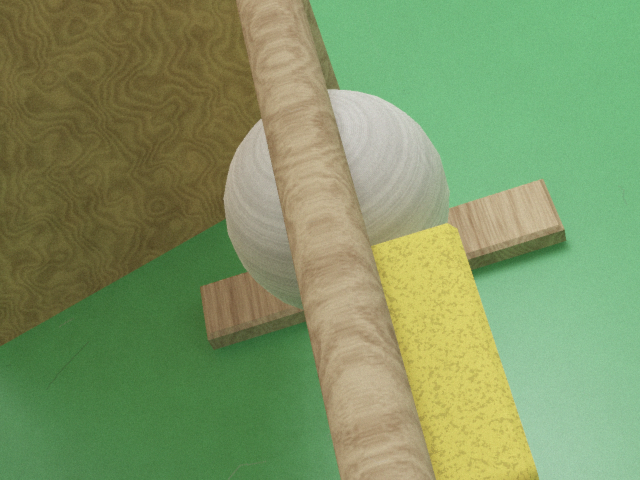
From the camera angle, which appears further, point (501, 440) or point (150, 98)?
point (150, 98)

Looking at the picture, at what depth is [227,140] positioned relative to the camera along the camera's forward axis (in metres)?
0.517

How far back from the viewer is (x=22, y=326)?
1.758 ft

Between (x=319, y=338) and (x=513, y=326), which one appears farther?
(x=513, y=326)

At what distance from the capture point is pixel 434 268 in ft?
0.920

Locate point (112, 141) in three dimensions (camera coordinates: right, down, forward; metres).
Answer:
(-0.088, -0.042, 0.487)

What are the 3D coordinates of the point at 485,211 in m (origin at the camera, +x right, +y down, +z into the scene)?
(0.072, -0.012, 0.497)

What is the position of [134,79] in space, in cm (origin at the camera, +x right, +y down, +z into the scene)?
(-7.6, -6.6, 47.1)

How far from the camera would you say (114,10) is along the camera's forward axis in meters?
0.445

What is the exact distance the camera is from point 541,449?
0.438 meters

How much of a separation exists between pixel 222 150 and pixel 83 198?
6.6cm

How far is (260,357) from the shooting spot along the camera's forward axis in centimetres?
49.7

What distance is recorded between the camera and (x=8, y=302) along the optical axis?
0.522m

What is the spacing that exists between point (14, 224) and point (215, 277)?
3.70 inches

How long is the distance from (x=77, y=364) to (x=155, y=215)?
0.076 metres

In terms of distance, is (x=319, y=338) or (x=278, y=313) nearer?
(x=319, y=338)

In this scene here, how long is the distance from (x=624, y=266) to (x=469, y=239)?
65 mm

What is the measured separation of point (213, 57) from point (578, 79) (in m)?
0.179

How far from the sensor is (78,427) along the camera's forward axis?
0.499 m

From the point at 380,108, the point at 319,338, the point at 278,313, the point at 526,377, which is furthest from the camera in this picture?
the point at 278,313

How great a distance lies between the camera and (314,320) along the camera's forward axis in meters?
0.248

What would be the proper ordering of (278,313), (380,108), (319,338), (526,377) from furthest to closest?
(278,313) → (526,377) → (380,108) → (319,338)

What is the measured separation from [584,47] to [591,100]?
3.5 cm
